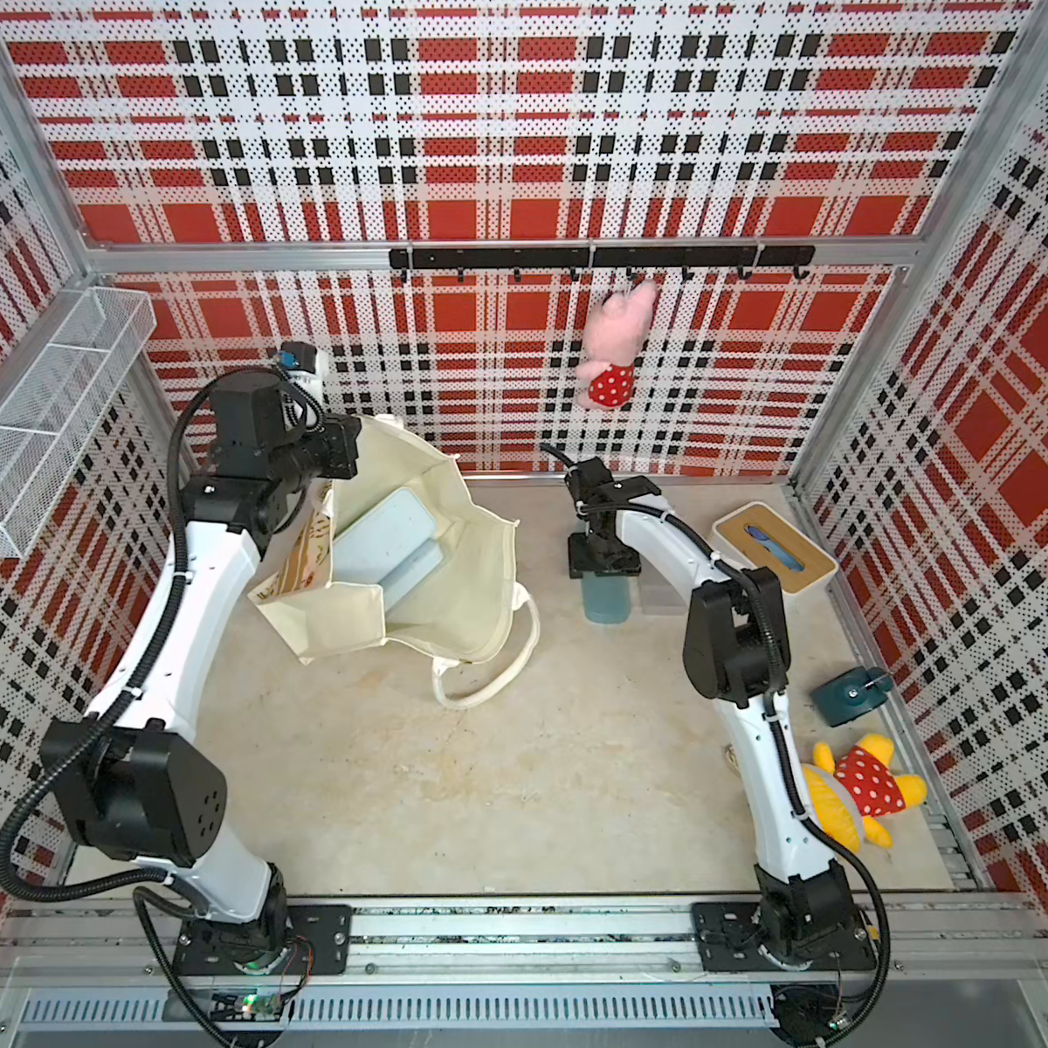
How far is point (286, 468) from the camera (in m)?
0.643
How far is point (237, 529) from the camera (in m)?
0.538
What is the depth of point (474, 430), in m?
1.220
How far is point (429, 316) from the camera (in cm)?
101.8
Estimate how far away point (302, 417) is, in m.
0.723
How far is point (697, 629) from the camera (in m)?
0.656
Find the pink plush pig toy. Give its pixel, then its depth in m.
(606, 376), 0.997 m
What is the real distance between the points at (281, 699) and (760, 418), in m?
0.964
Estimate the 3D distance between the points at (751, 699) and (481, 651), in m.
0.336
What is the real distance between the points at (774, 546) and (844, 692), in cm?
29.4
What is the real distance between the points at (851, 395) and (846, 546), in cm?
26.4
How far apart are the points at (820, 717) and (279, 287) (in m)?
1.022
